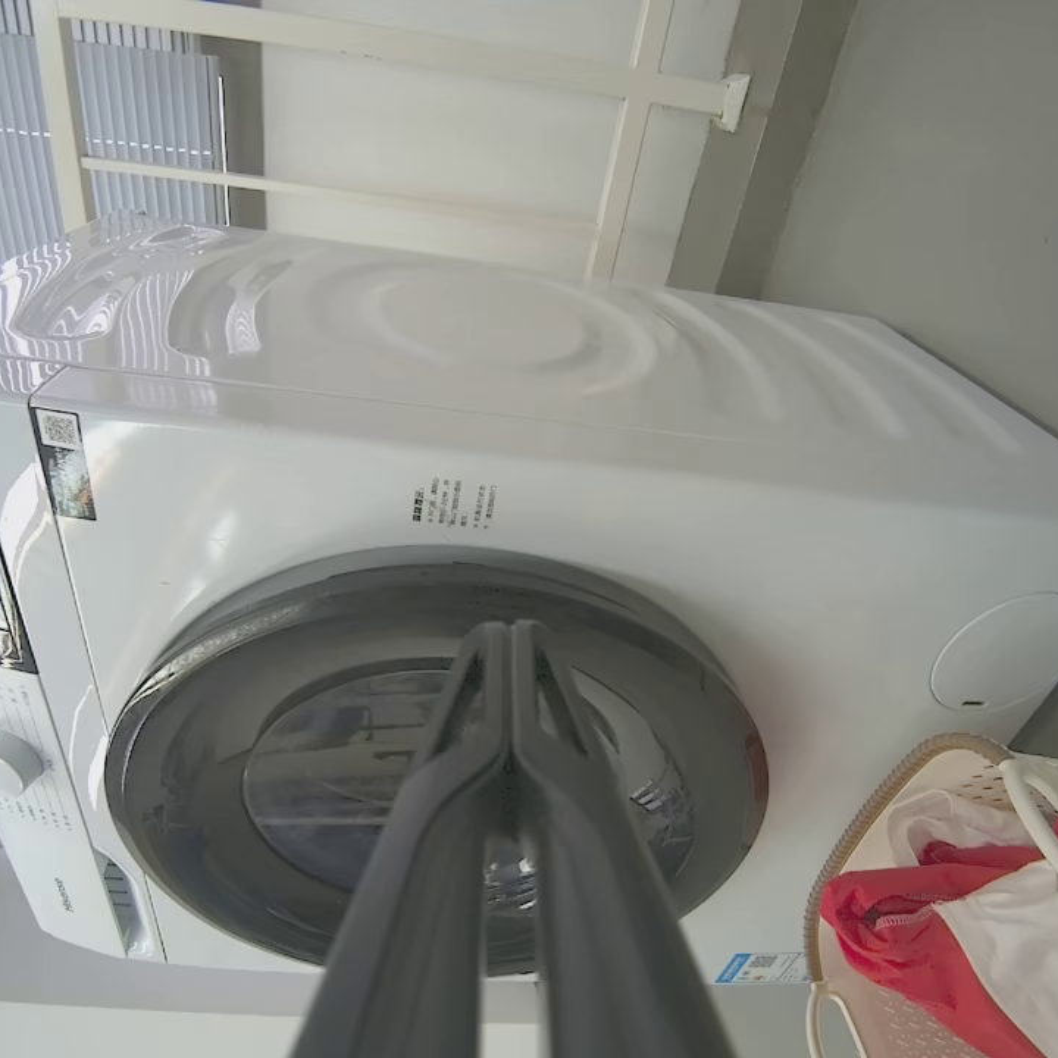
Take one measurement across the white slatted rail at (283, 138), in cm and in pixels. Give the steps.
Physical span ≈ 87.1 cm
Edge pixels: (52, 138), (642, 138)
Span in pixels = 642 - 52 = 590 px
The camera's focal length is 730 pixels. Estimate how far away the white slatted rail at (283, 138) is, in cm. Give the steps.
Distance from the camera = focal length × physical span / span in pixels = 730 × 87.1 / 590 = 107.8 cm
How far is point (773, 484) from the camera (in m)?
0.416
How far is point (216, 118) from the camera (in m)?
1.152
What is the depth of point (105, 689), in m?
0.507
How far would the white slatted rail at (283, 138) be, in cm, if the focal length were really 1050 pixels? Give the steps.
Distance from the camera = focal length × physical span / span in pixels = 1050 × 87.1 / 590 = 155.0 cm
